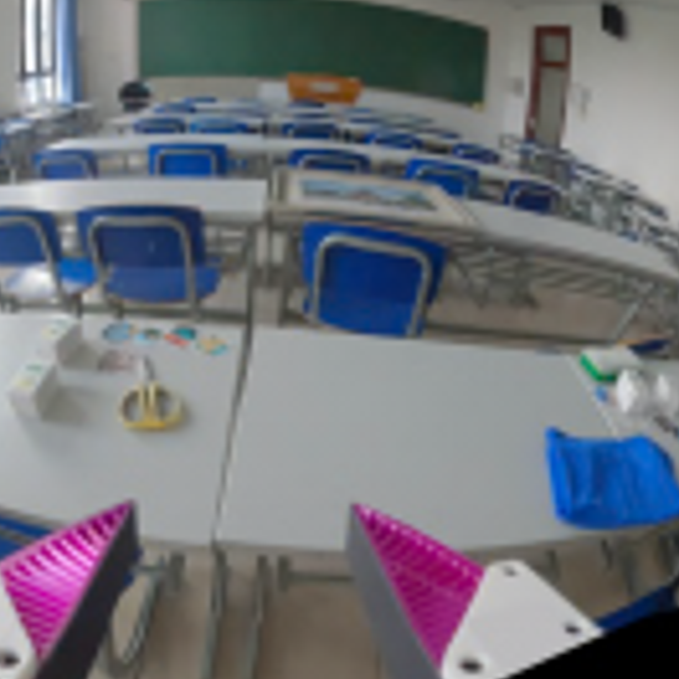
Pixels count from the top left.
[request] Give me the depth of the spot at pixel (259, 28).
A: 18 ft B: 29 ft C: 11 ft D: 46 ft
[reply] A: 18 ft
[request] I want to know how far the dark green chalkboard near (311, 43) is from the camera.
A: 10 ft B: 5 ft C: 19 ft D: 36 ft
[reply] C: 19 ft
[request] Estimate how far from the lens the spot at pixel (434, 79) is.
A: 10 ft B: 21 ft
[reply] B: 21 ft
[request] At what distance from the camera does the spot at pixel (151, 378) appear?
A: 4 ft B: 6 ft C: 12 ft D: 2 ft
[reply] D: 2 ft
